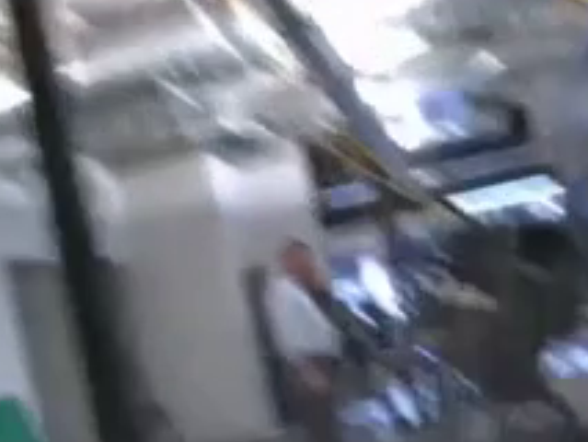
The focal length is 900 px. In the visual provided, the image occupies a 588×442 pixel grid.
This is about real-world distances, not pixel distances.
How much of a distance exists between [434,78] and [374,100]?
1.272 ft

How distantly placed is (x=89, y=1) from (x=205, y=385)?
2.168m

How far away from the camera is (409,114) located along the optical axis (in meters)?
5.162

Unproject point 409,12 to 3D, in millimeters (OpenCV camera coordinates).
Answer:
(580, -1012, 4501)

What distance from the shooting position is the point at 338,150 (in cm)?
522.2

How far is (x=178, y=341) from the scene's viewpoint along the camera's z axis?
17.102 feet

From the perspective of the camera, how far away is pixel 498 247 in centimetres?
72.8

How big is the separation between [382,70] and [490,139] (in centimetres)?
73.2

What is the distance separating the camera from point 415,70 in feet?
16.688

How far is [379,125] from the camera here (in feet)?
16.744

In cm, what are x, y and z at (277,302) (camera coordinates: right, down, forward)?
(-8.4, 46.3, 504.3)

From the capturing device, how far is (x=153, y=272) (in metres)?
5.259

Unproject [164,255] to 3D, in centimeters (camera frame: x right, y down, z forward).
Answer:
(-73.6, 20.9, 526.1)

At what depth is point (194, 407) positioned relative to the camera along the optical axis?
16.906 feet

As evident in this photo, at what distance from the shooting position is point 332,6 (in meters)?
4.357

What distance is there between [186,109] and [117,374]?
14.251 ft
